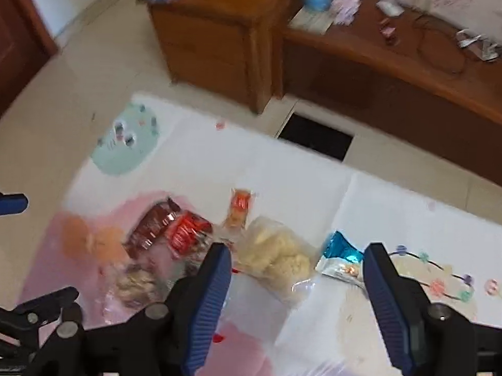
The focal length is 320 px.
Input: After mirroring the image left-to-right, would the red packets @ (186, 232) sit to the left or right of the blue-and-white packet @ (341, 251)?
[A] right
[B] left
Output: A
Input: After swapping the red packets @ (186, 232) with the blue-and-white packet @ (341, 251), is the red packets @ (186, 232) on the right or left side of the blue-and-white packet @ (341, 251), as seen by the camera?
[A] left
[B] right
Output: B
